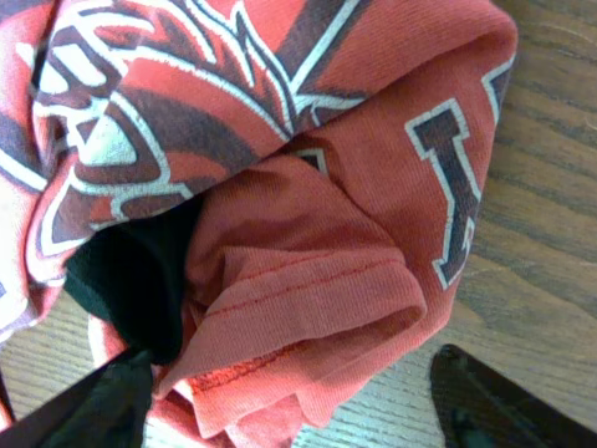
### Is the point at (562,402) nearer the camera than the point at (319,117) is? Answer yes or no.
No

### Compute the depth of the point at (585,391) in camera coordinates. (Unit: inches) Round it. Digits only.
5

### What depth would a depth sensor at the camera report for the point at (110,79)? (Unit: inches) Round it. Digits only.
3

### Any idea how far the point at (244,81) is from the point at (110,79)? (Unit: inches) Round it. Digits only.
1

